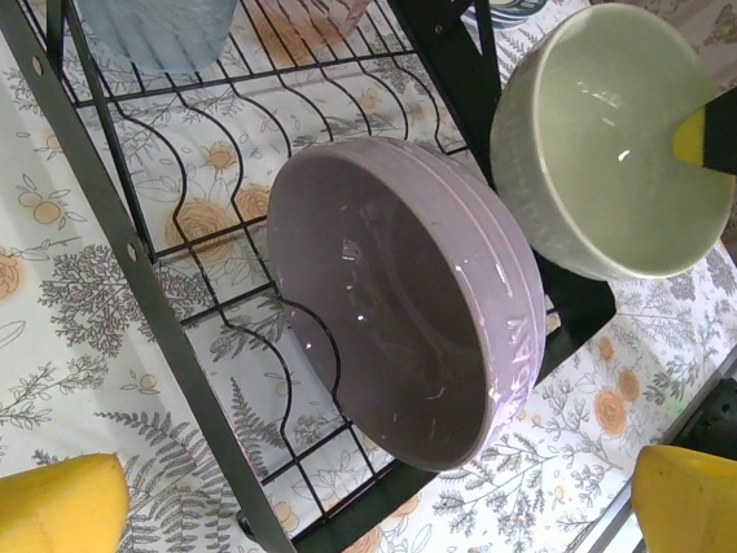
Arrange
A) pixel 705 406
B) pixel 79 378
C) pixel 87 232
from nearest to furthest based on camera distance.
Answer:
pixel 79 378 < pixel 87 232 < pixel 705 406

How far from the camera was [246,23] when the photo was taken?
36.5cm

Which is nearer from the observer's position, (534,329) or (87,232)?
(534,329)

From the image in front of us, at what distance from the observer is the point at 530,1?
1.686 feet

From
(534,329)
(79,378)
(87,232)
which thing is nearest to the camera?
(534,329)

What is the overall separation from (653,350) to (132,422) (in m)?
0.459

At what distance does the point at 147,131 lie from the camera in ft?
0.989

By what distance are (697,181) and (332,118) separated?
246 mm

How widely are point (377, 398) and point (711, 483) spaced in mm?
210

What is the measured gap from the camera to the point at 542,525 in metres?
0.352

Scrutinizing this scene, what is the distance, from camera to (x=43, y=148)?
26.9 centimetres

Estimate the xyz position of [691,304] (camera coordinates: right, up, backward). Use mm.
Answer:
(351, -31, -545)

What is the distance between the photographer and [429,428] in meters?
0.237

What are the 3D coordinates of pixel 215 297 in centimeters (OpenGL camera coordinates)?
(-8.8, -1.2, -28.9)

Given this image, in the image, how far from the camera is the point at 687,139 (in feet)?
1.004

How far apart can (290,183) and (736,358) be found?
0.572 m

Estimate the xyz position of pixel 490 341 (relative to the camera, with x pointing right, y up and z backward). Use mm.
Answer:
(39, -21, -163)

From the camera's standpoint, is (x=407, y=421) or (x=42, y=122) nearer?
(x=407, y=421)

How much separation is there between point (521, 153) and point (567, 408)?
0.234 metres

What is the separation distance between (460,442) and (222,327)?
15.0 cm

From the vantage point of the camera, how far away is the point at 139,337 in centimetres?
26.3

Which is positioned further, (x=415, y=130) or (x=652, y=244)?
(x=415, y=130)

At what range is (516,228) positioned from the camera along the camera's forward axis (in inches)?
7.26
